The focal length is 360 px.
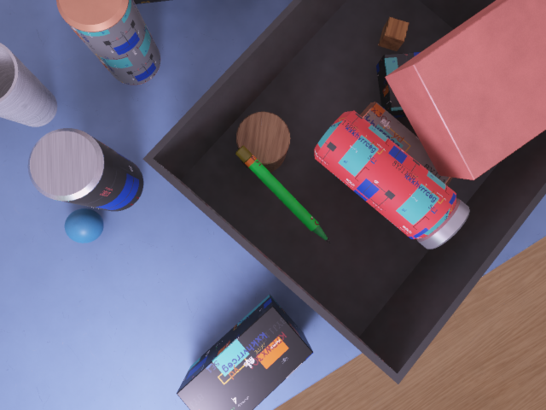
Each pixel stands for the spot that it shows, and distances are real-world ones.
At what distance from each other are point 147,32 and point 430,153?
0.333 m

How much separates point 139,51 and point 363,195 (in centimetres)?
28.5

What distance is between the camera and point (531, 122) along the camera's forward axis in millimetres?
328

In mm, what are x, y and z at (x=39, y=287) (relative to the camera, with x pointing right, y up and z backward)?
(-274, -97, -418)

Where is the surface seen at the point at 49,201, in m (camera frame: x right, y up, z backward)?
(-0.269, 0.005, -0.428)

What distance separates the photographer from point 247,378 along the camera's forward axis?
0.345m

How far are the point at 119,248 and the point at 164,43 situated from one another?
10.38 inches

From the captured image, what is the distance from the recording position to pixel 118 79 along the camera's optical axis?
1.441 ft

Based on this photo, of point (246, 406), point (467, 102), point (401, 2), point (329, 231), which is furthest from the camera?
point (401, 2)

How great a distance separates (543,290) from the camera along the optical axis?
4.093ft

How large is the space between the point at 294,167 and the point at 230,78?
0.148 metres

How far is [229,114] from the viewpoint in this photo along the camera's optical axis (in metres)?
0.406

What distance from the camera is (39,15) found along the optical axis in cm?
45.0

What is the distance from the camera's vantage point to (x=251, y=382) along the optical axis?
0.345 metres

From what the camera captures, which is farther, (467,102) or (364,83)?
(364,83)

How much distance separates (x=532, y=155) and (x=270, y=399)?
0.406 m

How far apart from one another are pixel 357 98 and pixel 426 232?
205 mm

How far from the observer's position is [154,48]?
42.2cm

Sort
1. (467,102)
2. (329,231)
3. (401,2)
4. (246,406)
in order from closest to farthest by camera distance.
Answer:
(467,102) < (246,406) < (329,231) < (401,2)

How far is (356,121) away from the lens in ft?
1.123

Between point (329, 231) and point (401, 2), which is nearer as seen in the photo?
point (329, 231)

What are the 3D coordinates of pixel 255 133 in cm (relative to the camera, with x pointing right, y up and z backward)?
(-1.9, 7.8, -38.8)

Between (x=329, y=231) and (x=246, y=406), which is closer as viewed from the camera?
(x=246, y=406)
